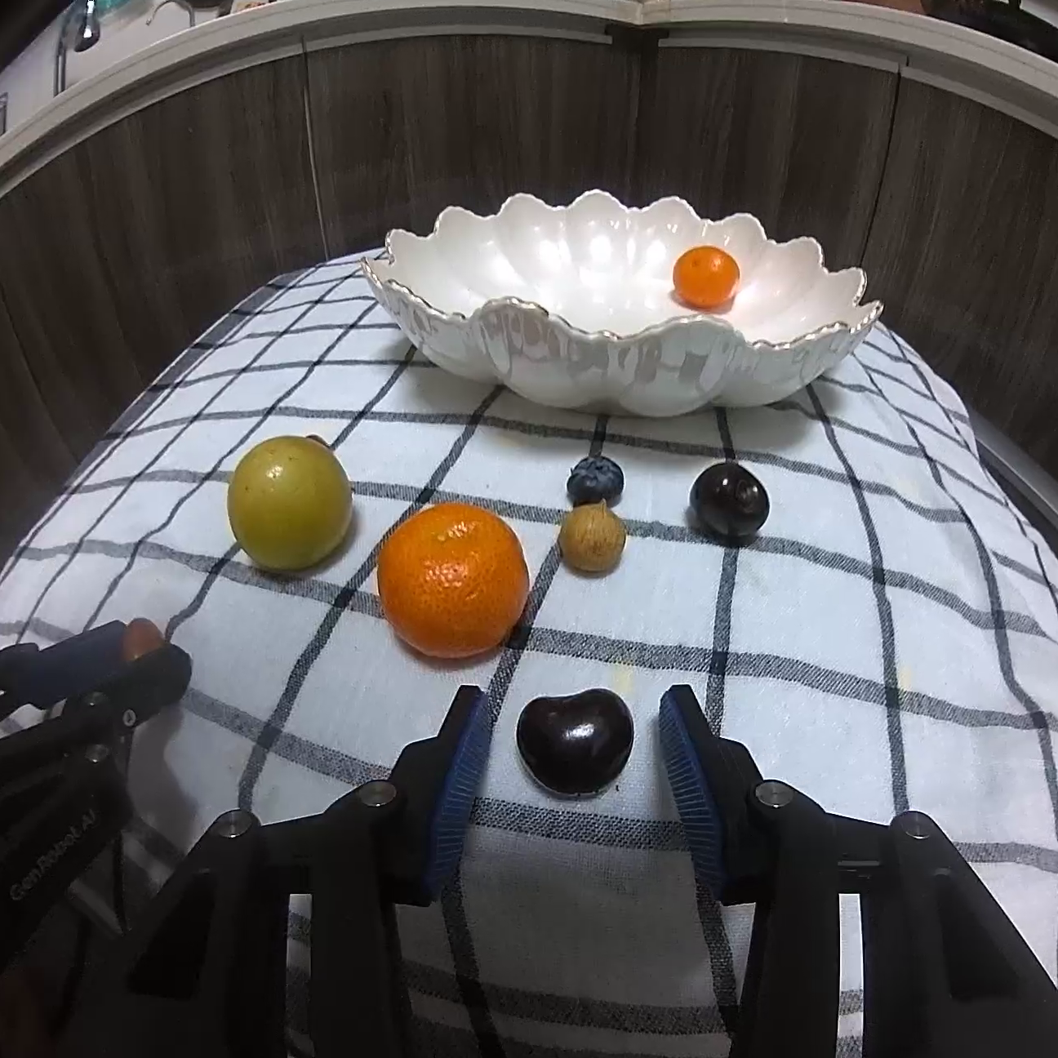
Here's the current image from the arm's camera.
Judging by the image, how wide do you think the dark cherry is? A rough figure will do.
Answer: 3 cm.
From the small mandarin @ (706,278), how far is the dark cherry @ (575,740)?
A) 14 cm B) 30 cm
Answer: B) 30 cm
closer to camera: the dark cherry or the checked cloth?
A) the checked cloth B) the dark cherry
Answer: B) the dark cherry
